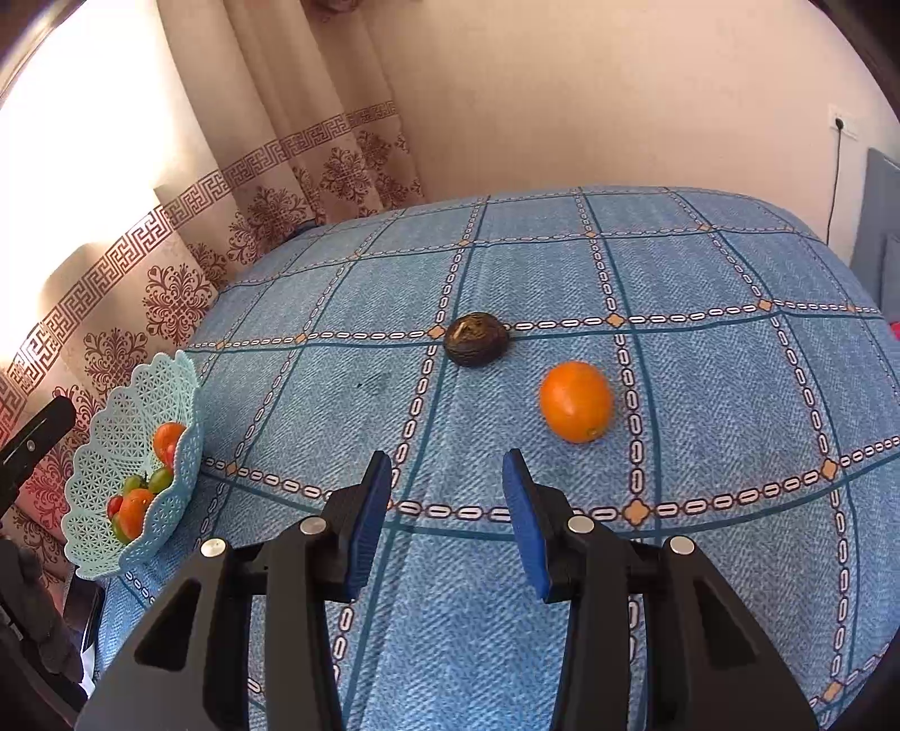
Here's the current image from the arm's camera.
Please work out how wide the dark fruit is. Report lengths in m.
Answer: Approx. 0.041m
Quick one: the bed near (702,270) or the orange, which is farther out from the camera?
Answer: The bed
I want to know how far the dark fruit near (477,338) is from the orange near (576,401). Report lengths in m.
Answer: Approx. 0.077m
